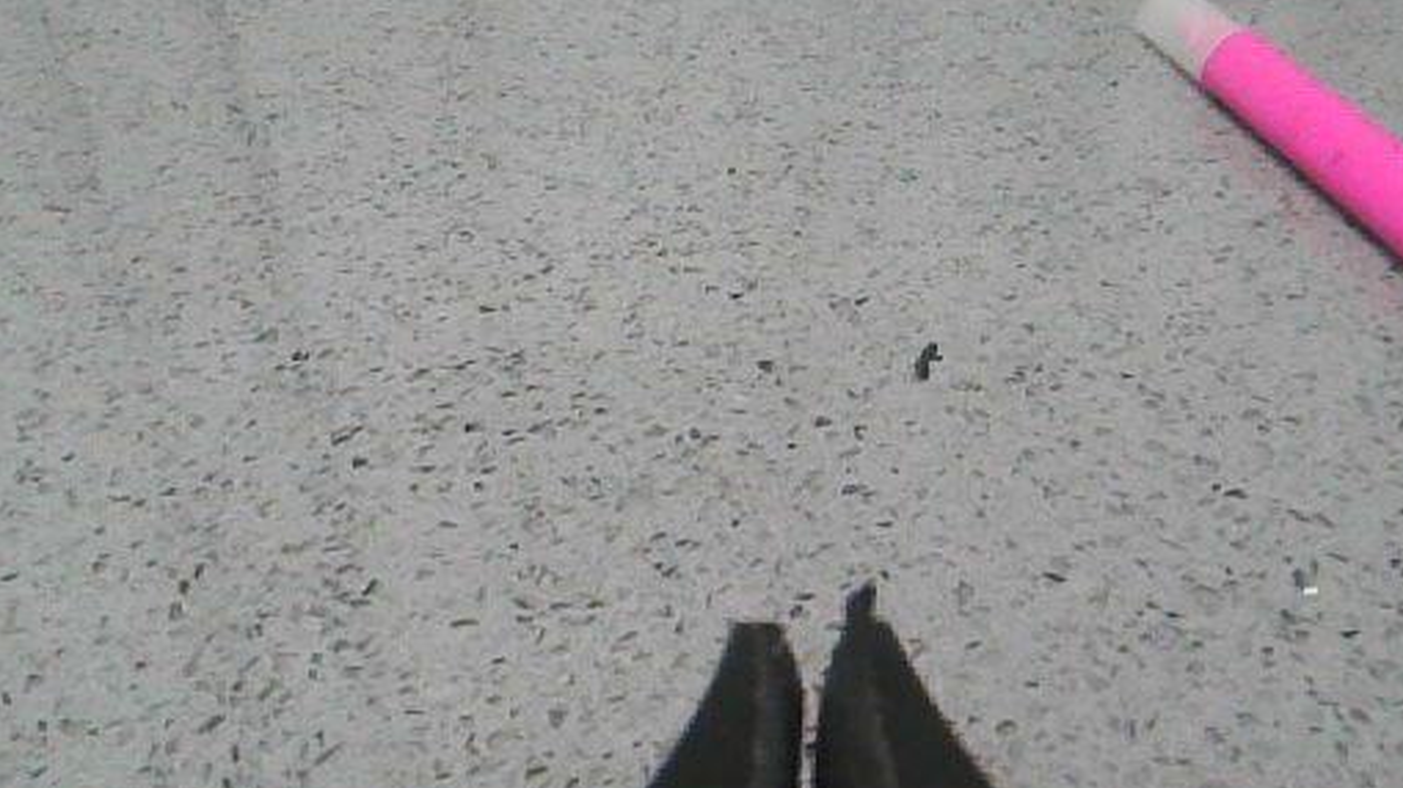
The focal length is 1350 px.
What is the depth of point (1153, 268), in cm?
25.6
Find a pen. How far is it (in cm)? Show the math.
Pixel: (1335, 150)
Opposite edges: (1307, 178), (1360, 111)
Apparent span = sqrt((1360 - 1307)**2 + (178 - 111)**2) = 85 px
Physical span ~ 1.6 cm
Distance from the camera = focal length * physical span / apparent span = 1350 * 1.6 / 85 = 25.4 cm
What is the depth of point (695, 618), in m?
0.184
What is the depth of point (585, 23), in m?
0.357
